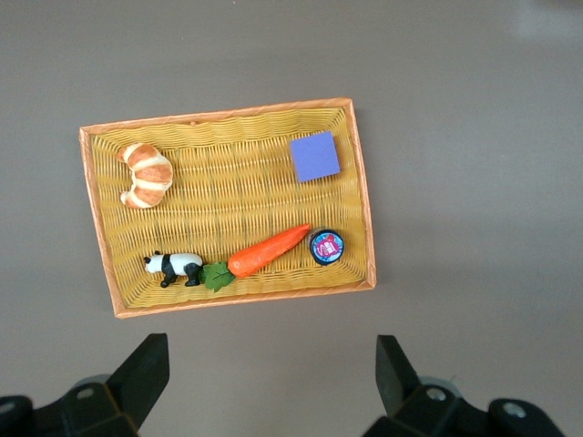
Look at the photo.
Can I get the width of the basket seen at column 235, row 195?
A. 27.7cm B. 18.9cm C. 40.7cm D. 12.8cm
A. 27.7cm
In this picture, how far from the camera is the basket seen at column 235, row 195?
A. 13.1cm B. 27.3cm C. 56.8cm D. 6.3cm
C. 56.8cm
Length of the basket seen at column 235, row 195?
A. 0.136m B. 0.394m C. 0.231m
B. 0.394m
